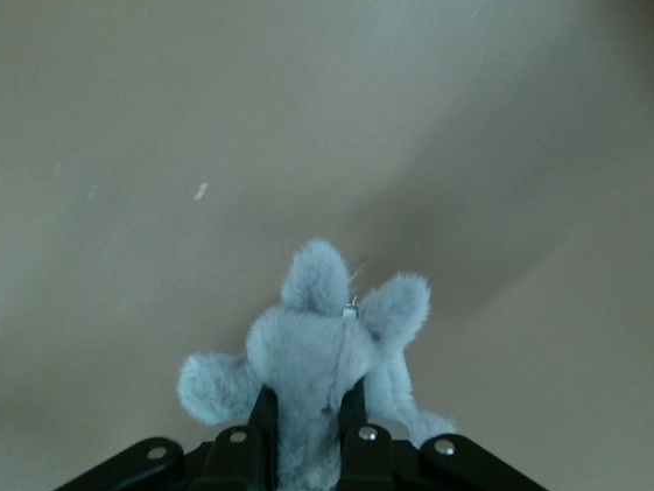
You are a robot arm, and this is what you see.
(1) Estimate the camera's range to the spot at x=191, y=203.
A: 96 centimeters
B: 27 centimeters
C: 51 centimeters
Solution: B
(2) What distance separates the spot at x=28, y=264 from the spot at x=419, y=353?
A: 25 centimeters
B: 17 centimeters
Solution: A
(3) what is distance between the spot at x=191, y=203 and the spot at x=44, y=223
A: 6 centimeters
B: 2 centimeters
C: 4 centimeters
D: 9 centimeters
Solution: D
